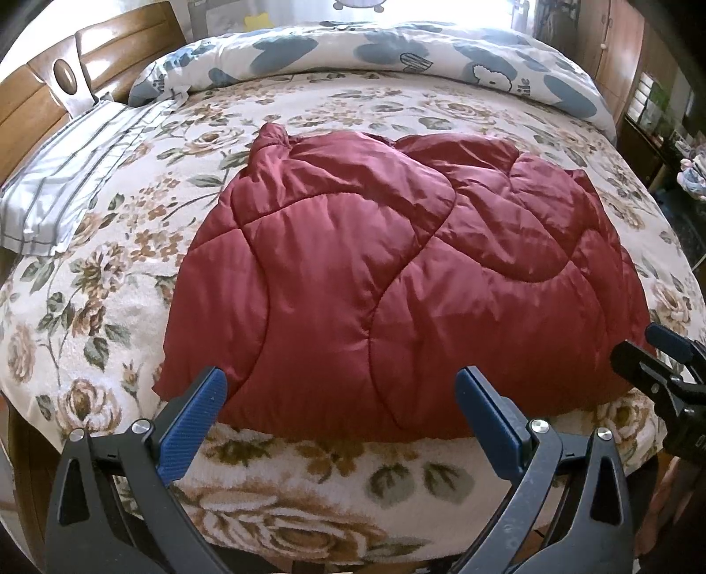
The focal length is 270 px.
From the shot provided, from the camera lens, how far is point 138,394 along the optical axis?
205mm

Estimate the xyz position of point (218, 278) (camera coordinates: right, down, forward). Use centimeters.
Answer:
(-8.2, -0.8, 17.1)

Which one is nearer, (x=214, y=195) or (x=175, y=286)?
(x=175, y=286)

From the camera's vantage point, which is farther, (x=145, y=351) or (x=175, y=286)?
(x=145, y=351)

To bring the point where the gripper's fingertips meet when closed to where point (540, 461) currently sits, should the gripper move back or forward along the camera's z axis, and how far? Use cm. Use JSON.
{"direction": "back", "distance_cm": 8.6}

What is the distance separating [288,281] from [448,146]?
210 millimetres

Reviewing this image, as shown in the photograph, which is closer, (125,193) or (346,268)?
(346,268)

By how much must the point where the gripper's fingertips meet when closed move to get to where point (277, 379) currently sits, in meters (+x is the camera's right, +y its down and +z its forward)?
(-0.035, 0.016, 0.015)

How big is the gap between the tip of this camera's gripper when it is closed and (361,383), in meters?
0.02

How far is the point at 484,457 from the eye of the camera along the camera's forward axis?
0.554 ft

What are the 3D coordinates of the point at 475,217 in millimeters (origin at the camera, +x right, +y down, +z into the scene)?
(101, -53, 179)

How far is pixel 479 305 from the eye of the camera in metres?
0.14

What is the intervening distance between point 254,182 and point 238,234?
0.189 feet

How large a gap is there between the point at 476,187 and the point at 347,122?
1.202 feet

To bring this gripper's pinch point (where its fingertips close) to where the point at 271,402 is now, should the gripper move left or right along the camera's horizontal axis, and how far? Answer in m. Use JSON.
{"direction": "left", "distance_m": 0.040}

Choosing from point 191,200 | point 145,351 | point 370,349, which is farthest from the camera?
point 191,200

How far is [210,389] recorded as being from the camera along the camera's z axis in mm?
93

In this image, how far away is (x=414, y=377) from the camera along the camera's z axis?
14.1 centimetres

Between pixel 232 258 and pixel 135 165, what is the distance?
22.42 inches

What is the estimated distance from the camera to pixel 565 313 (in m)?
0.14

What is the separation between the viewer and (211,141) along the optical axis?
455 millimetres

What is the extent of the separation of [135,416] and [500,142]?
1.580 feet

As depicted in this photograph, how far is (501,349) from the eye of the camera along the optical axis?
0.14 metres

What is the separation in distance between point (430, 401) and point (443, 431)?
1.10 inches

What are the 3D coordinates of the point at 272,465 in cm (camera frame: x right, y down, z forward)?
(-5.2, 13.7, 17.7)

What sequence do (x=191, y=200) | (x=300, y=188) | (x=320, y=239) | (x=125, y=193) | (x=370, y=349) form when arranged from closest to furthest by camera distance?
1. (x=370, y=349)
2. (x=320, y=239)
3. (x=300, y=188)
4. (x=191, y=200)
5. (x=125, y=193)

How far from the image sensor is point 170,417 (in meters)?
0.07
